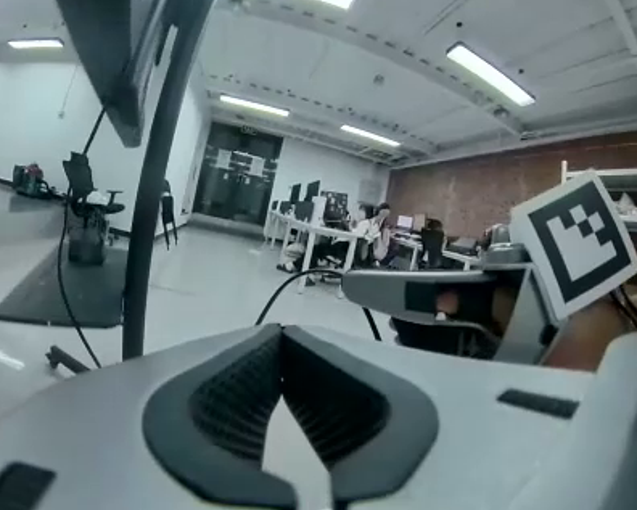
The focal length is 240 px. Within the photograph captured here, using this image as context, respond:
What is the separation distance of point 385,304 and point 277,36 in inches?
128.33

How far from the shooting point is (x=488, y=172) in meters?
3.707

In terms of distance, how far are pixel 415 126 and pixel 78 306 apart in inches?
199.35

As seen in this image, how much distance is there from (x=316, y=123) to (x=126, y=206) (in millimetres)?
3810

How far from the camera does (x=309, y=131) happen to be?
186.45 inches

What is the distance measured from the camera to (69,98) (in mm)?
1955

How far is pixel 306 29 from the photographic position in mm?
1775

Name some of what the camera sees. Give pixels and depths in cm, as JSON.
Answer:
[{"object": "stand pole", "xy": [153, 203], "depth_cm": 44.6}]

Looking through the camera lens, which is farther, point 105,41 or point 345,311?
point 345,311

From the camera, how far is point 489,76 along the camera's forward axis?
1.738 m

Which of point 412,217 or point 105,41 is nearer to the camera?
point 105,41

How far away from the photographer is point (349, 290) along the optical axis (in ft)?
0.641

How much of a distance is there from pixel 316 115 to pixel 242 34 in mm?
2041

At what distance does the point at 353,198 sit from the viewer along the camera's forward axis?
218.61 inches

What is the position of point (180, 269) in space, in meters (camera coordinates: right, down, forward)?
(-1.461, 0.196, 2.382)

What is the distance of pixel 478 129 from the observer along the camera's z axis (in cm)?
354.6

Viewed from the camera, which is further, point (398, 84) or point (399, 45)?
point (398, 84)

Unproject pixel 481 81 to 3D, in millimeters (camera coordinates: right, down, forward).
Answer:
(2108, -2009, 2301)
